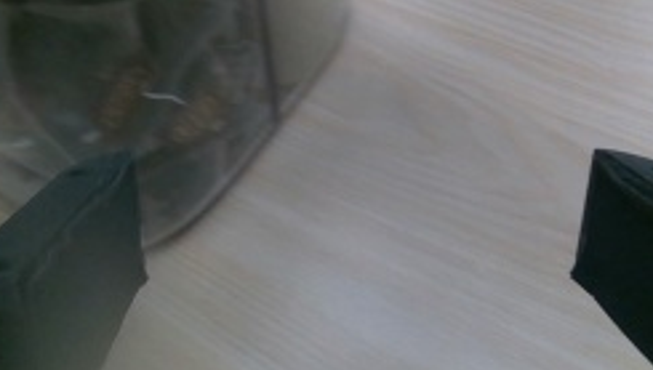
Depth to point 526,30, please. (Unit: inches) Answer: Depth: 8.9 inches.
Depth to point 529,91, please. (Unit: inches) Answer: Depth: 8.3 inches.
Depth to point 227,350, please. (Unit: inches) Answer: Depth: 6.5 inches.
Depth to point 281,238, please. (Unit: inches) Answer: Depth: 7.2 inches.
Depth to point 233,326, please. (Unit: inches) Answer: Depth: 6.7 inches.
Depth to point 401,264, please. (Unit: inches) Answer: Depth: 7.0 inches.
